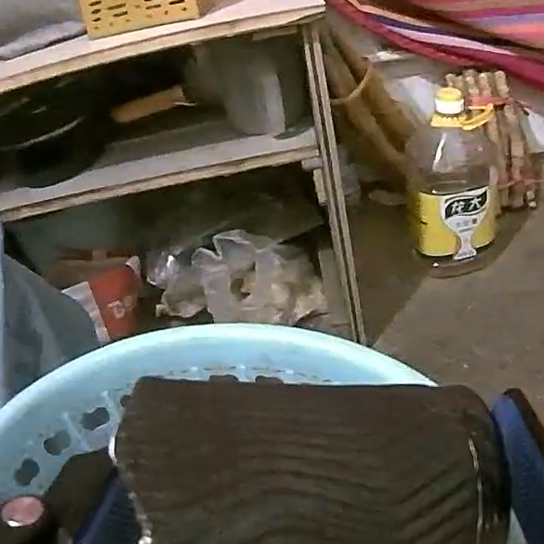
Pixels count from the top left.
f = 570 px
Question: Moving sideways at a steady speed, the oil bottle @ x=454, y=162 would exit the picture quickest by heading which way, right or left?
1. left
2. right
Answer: 2

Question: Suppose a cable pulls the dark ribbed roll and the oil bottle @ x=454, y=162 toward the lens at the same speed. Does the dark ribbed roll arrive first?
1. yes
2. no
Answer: 1

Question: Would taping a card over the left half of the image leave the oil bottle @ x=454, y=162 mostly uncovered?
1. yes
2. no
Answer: 1

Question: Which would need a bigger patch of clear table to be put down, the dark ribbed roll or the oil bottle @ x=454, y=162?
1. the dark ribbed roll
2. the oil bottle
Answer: 2

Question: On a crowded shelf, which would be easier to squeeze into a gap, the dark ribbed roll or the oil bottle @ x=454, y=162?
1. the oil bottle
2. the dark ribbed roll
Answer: 2

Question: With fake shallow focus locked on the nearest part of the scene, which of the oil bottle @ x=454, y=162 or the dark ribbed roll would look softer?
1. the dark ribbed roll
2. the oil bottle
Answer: 2

